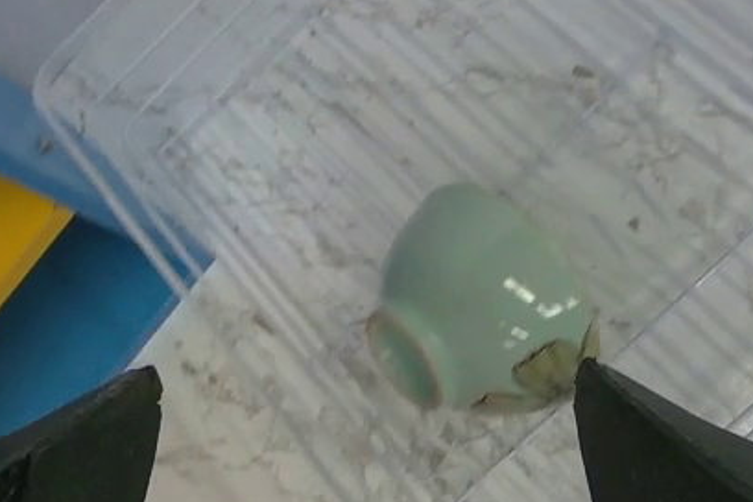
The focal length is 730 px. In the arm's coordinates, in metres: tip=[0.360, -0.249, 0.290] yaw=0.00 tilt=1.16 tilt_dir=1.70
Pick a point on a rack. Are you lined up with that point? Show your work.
Rack: pixel (530, 21)
Where the gripper would land if lowered vertically: (513, 443)
Offset right in the image ~ 0.026 m
Offset up in the image ~ 0.260 m
Image right, in the arm's axes = (cos(yaw), sin(yaw)) = (cos(0.00), sin(0.00)) = (1.000, 0.000)
Image up, in the arm's axes = (-sin(yaw), cos(yaw)) = (0.000, 1.000)
Move = offset right * image right + offset up * image up = 0.026 * (1.000, 0.000) + 0.260 * (0.000, 1.000) = (0.026, 0.260) m
Goal = tip + move = (0.360, -0.249) + (0.026, 0.260) = (0.386, 0.011) m
Distance to move = sqrt(0.026**2 + 0.260**2) = 0.261 m
Lined up (within 0.02 m)? 0.261 >= 0.02, so no
